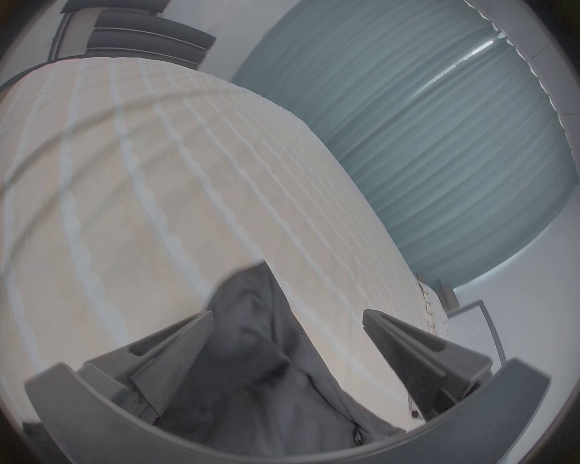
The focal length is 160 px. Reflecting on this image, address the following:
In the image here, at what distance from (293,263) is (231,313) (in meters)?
0.118

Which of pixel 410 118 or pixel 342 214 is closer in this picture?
pixel 342 214

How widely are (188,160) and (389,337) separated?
0.264m

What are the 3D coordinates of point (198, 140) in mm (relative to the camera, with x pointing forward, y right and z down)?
(216, -143, -144)

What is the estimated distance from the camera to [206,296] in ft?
0.417

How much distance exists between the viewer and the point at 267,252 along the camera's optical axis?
0.666 ft

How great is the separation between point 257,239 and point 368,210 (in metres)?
0.803

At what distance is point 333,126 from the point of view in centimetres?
123.3

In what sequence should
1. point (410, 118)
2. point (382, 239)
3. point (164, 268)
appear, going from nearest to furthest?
point (164, 268)
point (382, 239)
point (410, 118)

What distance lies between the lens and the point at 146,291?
0.094m

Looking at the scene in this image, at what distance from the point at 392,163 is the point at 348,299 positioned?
4.253ft

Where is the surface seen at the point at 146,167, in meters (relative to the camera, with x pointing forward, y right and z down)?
(0.137, -0.159, -0.072)

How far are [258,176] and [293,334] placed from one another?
247 mm

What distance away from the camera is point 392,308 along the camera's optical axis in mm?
413

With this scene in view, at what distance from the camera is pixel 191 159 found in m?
0.189

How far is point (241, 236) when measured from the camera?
18.7 centimetres

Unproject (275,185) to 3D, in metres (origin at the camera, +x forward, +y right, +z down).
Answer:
(0.299, -0.027, -0.087)

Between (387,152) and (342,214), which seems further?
(387,152)

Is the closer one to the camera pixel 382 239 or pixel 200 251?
pixel 200 251

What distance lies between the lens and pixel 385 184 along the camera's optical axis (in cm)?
120.5

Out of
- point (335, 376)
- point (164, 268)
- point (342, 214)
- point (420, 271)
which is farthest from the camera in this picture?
point (420, 271)

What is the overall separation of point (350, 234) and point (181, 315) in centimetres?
43.1

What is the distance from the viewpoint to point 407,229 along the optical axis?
1.223m
